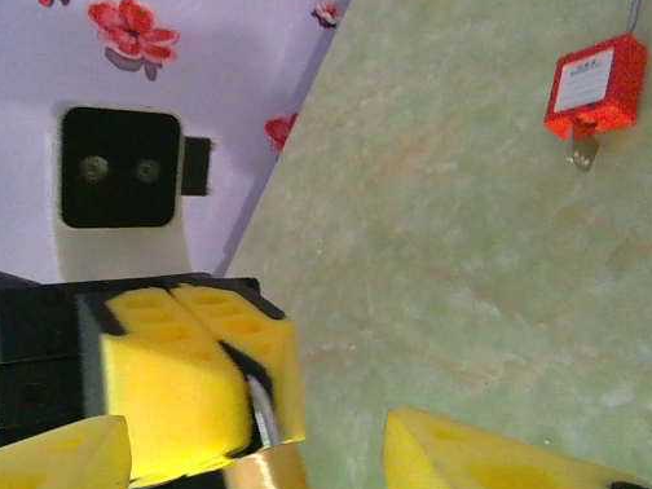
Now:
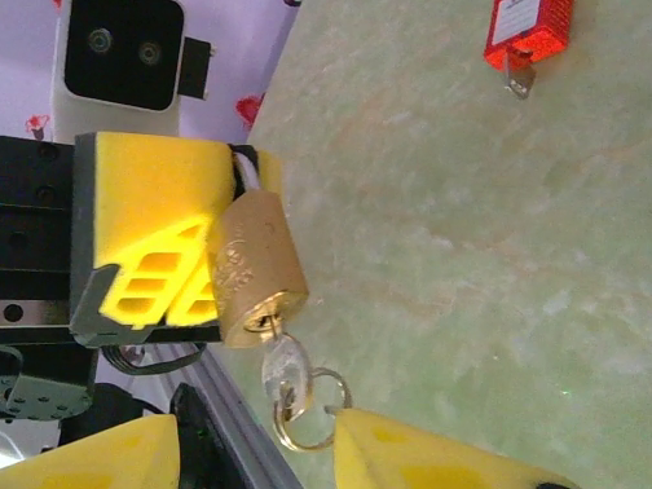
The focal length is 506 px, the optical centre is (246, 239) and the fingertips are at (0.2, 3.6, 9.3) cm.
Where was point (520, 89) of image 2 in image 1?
[583, 162]
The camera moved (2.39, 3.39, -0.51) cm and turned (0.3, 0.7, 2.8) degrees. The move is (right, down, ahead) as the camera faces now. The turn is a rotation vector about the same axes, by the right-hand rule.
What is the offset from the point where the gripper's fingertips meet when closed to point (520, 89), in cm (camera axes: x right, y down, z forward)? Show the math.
Match in image 1: (583, 162)
Lens distortion: small
Corrected for the turn = (583, 162) rotated by (-0.3, -0.7, -2.8) degrees = (570, 149)
Shift in y = 149 - 89 = 60 px
Pixels from centre = 149 - 239 = -90 px
Depth = (focal length * move down - pixels from centre * move ahead) / shift = (506 * 3.39 - (-90) * (-0.51)) / 60 = (1715.34 - 45.9) / 60 = 1669.44 / 60 = 27.8 cm
Right of the camera: about 15.2 cm
Down from the camera: about -8.3 cm
Offset = (right, down, depth) - fingertips = (15.2, -8.3, 27.8) - (0.2, 3.6, 9.3) = (15.0, -11.9, 18.5) cm
Would the fingertips close on that exact spot? no
